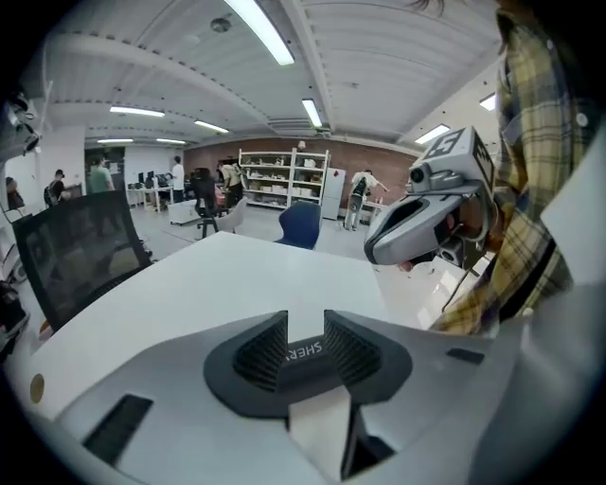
Please tell me the depth of the spot at (299,252) as seen from the camera.
A) 0.2 meters
B) 0.3 meters
C) 0.5 meters
D) 0.1 meters
C
Please tell me the depth of the spot at (344,249) as seen from the camera.
A) 2.6 meters
B) 5.2 meters
A
Please tell me the depth of the spot at (316,140) as seen from the camera.
A) 7.6 meters
B) 3.8 meters
B
Please tell me the depth of the spot at (272,169) as seen from the camera.
A) 2.7 meters
B) 4.2 meters
C) 1.0 meters
D) 1.7 meters
B
Please tell me the depth of the spot at (200,263) as seen from the camera.
A) 0.2 meters
B) 0.4 meters
B
Please tell me the depth of the spot at (327,256) as seen from the camera.
A) 0.5 meters
B) 0.3 meters
C) 0.9 meters
A
What is the distance between the camera and the spot at (340,242)?
A) 2.8 meters
B) 9.6 meters
C) 5.2 meters
A
